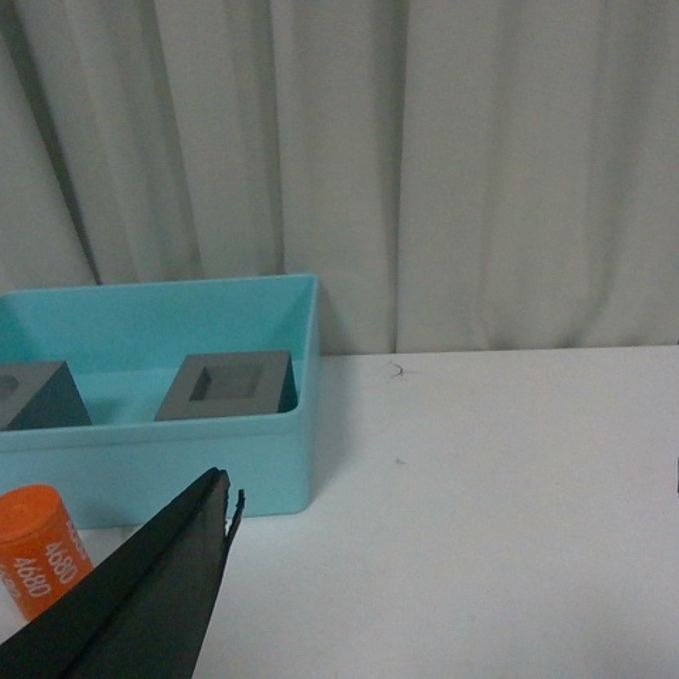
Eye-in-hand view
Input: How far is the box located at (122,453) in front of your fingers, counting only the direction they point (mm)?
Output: The box located at (122,453) is 214 mm ahead.
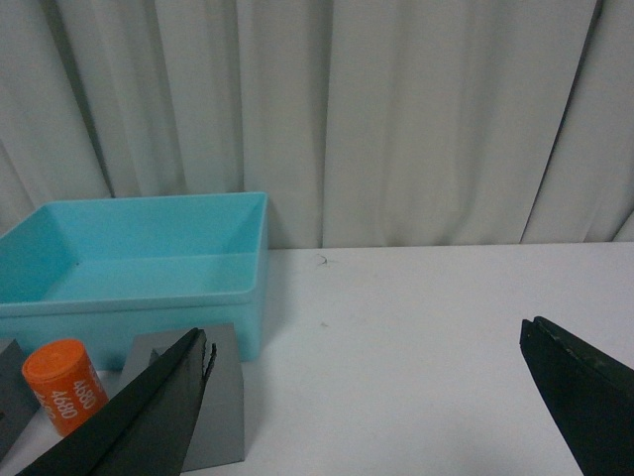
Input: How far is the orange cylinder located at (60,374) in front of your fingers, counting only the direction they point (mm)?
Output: The orange cylinder located at (60,374) is 143 mm ahead.
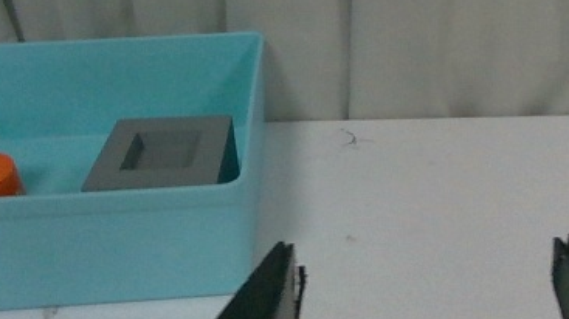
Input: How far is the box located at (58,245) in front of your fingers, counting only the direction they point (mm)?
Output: The box located at (58,245) is 215 mm ahead.
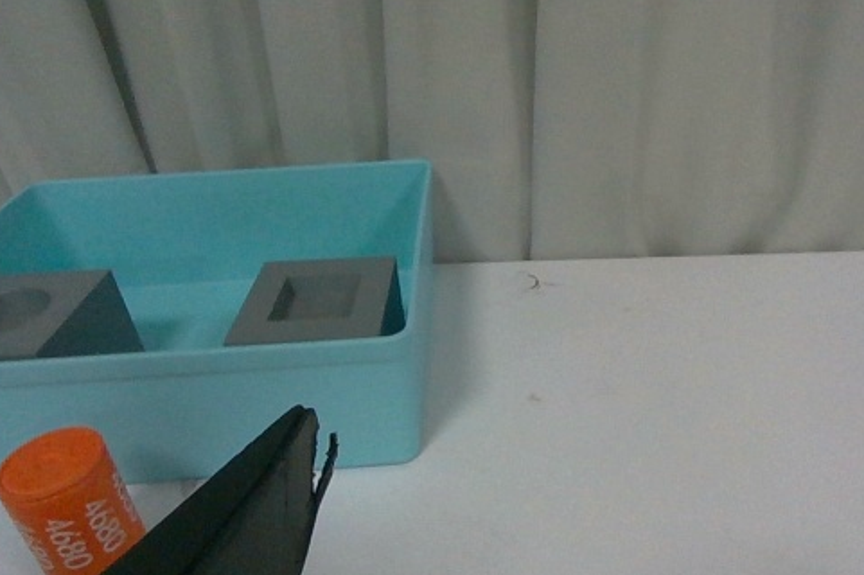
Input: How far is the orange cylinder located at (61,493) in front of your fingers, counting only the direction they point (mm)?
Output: The orange cylinder located at (61,493) is 144 mm ahead.
